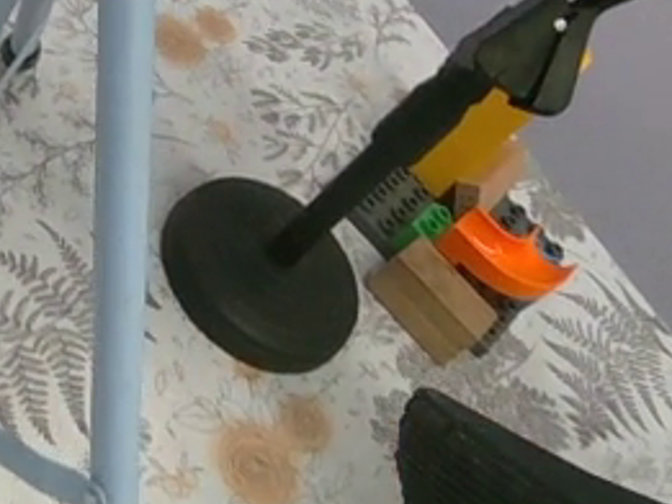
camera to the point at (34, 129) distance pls 53 cm
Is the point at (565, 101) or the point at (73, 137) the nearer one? the point at (565, 101)
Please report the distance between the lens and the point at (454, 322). 61 cm
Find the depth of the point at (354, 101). 71 cm
